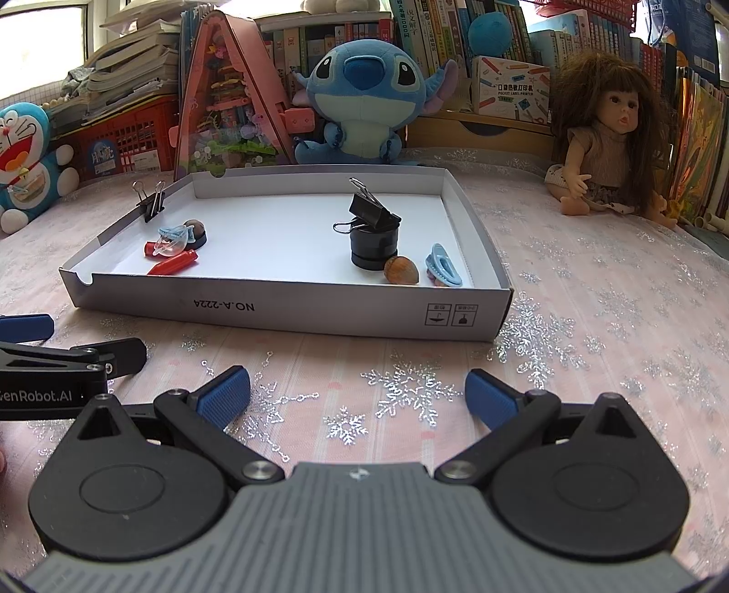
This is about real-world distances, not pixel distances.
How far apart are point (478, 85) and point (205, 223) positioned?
1.387 ft

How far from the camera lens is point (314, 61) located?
461 millimetres

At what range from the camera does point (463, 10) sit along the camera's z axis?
1.294 ft

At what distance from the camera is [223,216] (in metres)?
0.320

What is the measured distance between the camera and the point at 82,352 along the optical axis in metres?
0.114

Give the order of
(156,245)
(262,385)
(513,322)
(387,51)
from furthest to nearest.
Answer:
(387,51) > (156,245) > (513,322) > (262,385)

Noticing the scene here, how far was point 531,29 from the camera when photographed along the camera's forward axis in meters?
0.421

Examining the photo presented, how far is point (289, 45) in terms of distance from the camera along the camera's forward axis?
0.429 metres

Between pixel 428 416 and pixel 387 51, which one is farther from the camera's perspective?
pixel 387 51

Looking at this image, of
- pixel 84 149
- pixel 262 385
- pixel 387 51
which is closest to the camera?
pixel 262 385

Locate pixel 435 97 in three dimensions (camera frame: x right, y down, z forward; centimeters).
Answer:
(10.3, -26.3, 40.2)

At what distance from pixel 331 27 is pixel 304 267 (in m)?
0.434

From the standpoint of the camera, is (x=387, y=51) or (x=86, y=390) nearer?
(x=86, y=390)

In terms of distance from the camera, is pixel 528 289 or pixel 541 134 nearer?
pixel 528 289

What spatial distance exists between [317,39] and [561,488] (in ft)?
1.955

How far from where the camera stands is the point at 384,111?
362 mm

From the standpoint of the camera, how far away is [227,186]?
36.6 cm

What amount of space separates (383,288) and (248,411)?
86 mm

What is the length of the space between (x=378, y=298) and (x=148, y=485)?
0.134 metres

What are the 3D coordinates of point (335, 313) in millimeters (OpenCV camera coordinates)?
(-13, 12, 173)

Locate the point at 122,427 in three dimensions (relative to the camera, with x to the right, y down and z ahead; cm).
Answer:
(-5.6, 3.2, 6.1)

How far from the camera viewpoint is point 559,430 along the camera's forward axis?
0.077 meters

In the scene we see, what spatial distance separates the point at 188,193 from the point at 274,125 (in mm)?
136
